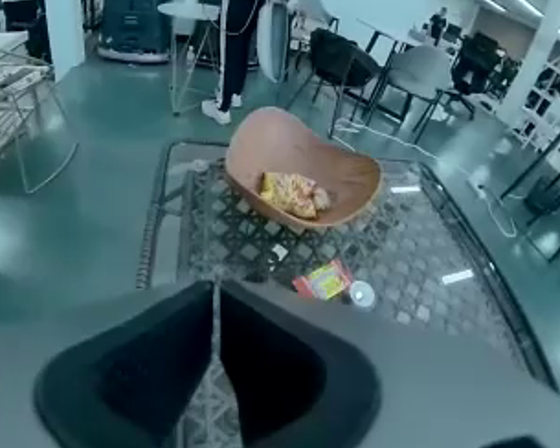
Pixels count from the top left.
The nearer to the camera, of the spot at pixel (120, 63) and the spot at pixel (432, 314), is the spot at pixel (432, 314).
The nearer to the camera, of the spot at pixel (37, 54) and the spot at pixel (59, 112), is the spot at pixel (59, 112).
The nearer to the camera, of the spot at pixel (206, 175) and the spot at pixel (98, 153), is the spot at pixel (206, 175).
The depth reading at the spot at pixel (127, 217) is 3.6 feet.
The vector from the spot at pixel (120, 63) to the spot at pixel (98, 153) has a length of 4.4 feet.
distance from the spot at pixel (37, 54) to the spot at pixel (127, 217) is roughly 7.2 feet
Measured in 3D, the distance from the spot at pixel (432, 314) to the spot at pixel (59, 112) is 6.7 feet.
